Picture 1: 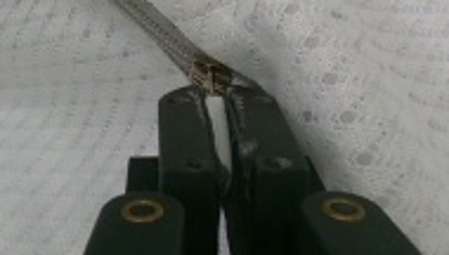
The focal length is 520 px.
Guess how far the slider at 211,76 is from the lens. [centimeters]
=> About 10 cm.
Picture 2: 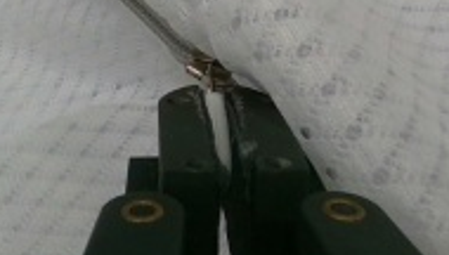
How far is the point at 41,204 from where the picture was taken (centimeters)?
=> About 11 cm.
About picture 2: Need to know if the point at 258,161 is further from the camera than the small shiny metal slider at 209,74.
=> No.
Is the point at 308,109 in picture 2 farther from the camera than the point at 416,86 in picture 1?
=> No.
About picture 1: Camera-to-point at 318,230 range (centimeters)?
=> About 7 cm.
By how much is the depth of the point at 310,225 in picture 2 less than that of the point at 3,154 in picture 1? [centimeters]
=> 7 cm.
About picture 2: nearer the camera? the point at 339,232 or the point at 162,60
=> The point at 339,232.
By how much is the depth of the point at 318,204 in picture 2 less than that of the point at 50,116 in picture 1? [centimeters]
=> 7 cm.
